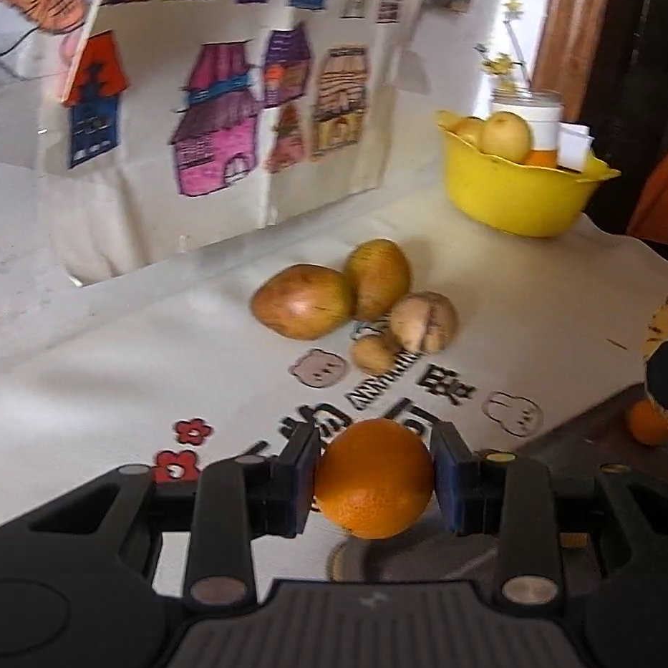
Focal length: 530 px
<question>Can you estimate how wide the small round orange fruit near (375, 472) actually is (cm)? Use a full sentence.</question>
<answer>A grasp on the small round orange fruit near (375, 472) requires a jaw opening of about 3.1 cm.</answer>
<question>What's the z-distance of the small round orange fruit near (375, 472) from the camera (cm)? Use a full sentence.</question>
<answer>The small round orange fruit near (375, 472) sits 13.2 cm from the camera.</answer>
